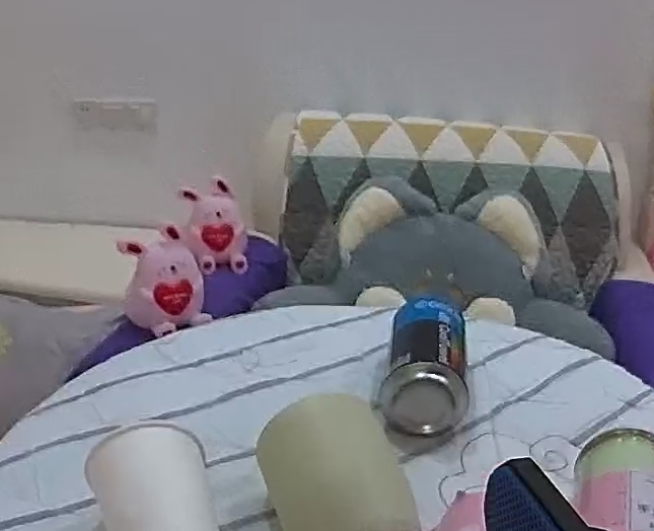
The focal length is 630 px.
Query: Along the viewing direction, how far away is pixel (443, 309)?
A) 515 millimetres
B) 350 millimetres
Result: A)
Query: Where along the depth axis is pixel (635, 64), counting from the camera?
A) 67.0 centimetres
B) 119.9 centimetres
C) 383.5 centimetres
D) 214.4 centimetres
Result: B)
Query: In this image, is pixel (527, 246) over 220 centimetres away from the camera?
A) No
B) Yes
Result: A)
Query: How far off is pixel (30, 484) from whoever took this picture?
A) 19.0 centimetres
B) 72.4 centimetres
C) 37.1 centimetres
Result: C)
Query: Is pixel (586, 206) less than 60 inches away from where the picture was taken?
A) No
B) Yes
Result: B)
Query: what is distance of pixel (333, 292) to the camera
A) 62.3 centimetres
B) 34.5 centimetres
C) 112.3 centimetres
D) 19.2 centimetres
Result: C)
